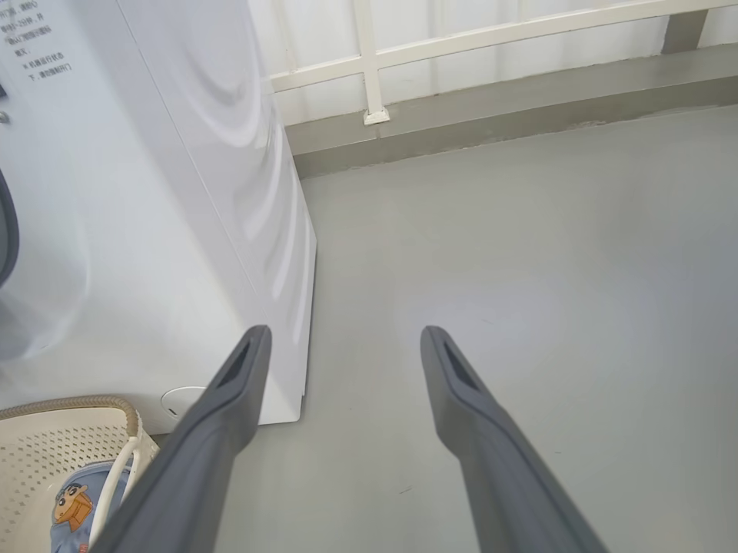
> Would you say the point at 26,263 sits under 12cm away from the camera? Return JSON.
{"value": false}
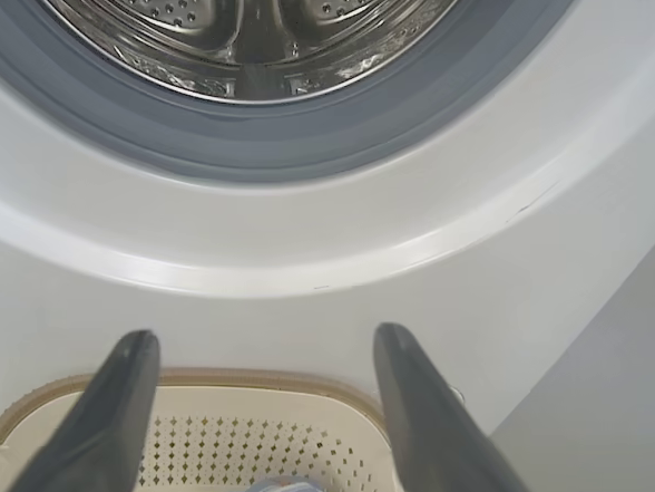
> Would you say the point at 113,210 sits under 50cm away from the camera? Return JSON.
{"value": true}
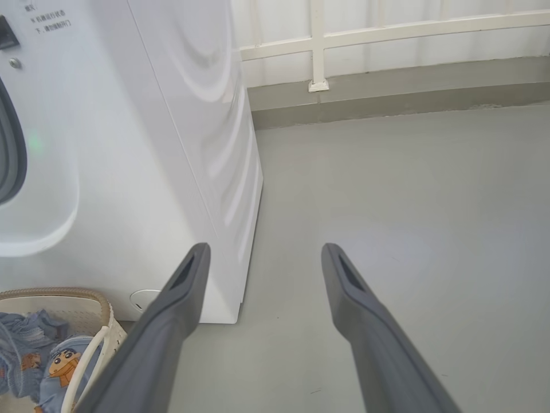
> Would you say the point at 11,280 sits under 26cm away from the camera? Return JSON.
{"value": false}
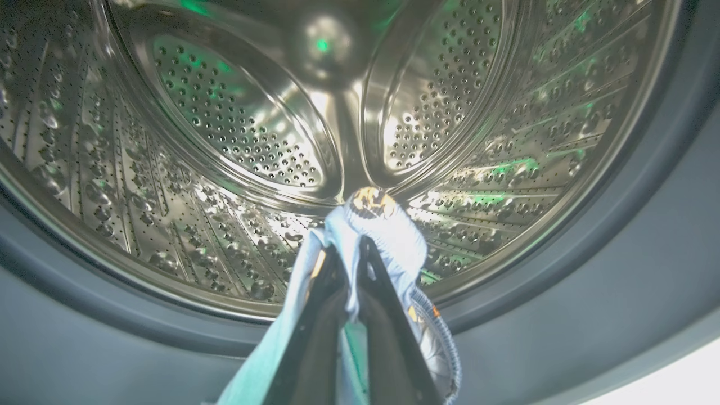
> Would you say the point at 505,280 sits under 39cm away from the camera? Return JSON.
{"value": true}
